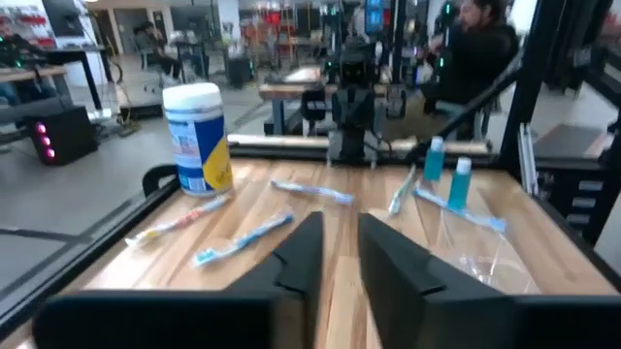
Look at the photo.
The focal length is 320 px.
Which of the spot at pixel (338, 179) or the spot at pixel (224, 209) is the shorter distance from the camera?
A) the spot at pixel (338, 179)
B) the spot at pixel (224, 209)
B) the spot at pixel (224, 209)
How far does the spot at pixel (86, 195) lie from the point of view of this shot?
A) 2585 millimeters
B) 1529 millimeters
A) 2585 millimeters
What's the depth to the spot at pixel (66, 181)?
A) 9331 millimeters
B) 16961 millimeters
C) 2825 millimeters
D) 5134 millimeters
C) 2825 millimeters
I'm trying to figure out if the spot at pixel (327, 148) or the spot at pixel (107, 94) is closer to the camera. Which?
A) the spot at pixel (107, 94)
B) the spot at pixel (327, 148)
B) the spot at pixel (327, 148)
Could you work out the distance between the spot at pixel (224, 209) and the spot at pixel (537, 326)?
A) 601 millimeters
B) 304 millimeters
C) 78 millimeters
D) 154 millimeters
A) 601 millimeters
